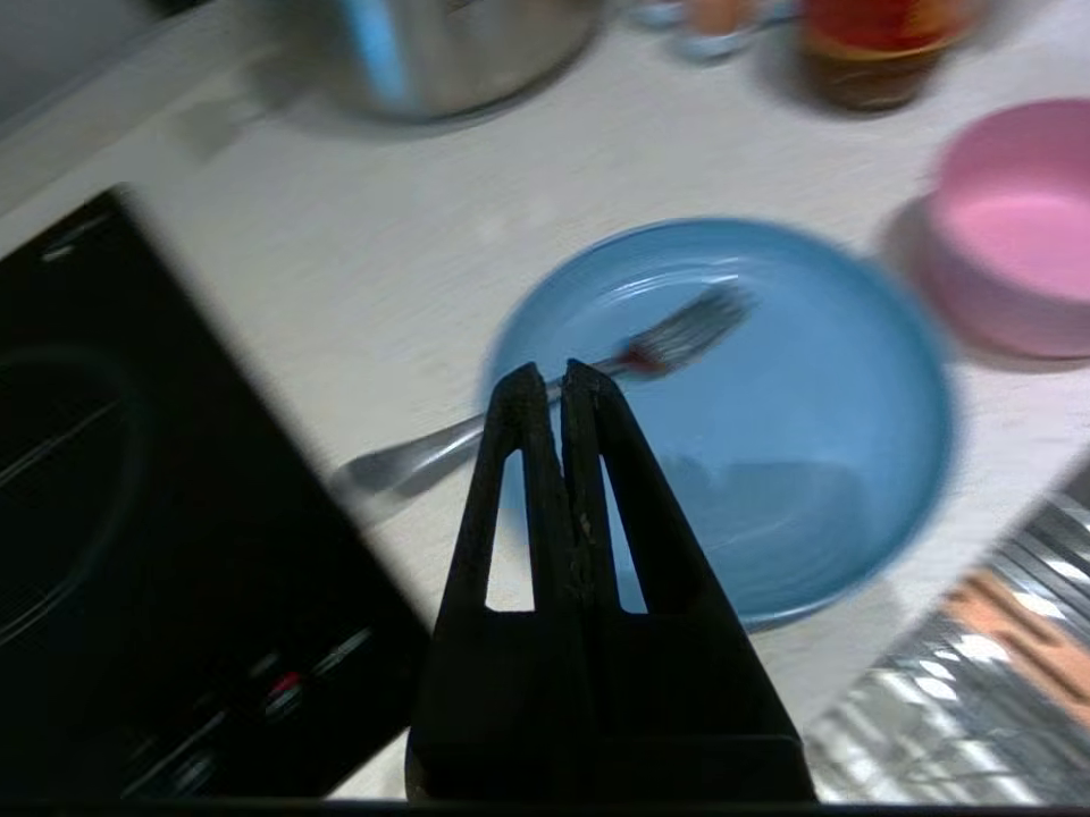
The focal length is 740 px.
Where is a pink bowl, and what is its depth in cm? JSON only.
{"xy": [1063, 228], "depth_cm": 33.8}
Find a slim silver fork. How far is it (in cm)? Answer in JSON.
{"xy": [664, 335], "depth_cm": 36.5}
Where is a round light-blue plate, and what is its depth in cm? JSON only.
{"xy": [779, 453], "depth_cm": 32.3}
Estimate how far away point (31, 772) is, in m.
0.329
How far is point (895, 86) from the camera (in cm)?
39.5
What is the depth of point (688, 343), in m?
0.362
